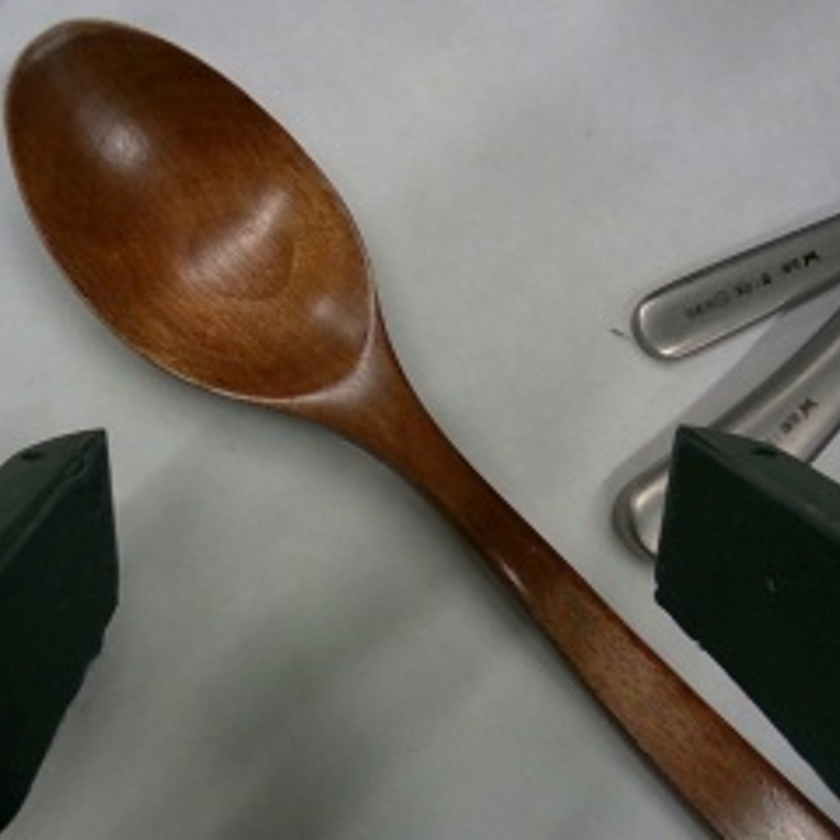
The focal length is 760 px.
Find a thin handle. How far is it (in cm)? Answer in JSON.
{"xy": [701, 306], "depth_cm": 13.6}
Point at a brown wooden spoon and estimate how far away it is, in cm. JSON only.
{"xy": [187, 208], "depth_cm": 11.8}
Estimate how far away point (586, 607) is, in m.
0.116
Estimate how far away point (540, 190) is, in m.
0.138
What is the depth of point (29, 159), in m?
0.108
